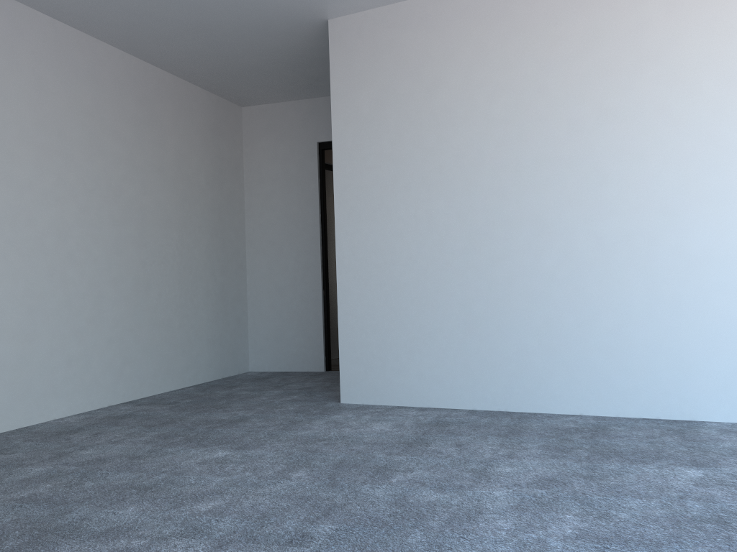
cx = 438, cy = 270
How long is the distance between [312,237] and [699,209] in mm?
3570

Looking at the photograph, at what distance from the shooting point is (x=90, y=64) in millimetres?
4248

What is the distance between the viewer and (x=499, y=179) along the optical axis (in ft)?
12.0

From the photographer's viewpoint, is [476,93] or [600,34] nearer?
[600,34]

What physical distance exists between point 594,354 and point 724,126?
134 cm

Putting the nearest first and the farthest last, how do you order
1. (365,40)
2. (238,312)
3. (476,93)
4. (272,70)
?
1. (476,93)
2. (365,40)
3. (272,70)
4. (238,312)

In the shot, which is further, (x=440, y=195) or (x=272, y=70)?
(x=272, y=70)

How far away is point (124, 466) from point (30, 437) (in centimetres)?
106

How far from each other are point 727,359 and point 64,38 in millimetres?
4378

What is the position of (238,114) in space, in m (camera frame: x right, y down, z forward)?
(-1.87, -1.46, 5.94)

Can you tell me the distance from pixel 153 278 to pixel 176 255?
1.07 ft

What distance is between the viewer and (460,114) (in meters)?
3.75

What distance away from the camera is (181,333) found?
5.02 m

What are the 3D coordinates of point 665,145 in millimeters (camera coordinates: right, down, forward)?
(1175, -642, 3272)

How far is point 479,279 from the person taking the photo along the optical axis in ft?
12.1

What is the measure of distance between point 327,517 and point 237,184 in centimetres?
442

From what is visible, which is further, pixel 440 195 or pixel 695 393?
pixel 440 195

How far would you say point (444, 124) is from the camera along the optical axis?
12.4 feet

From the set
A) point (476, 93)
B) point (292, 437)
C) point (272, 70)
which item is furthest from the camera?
point (272, 70)

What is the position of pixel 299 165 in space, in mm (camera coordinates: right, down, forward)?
(-1279, -959, 5828)

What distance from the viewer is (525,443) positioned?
113 inches

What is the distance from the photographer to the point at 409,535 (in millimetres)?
1844

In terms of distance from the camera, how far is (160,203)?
4854mm
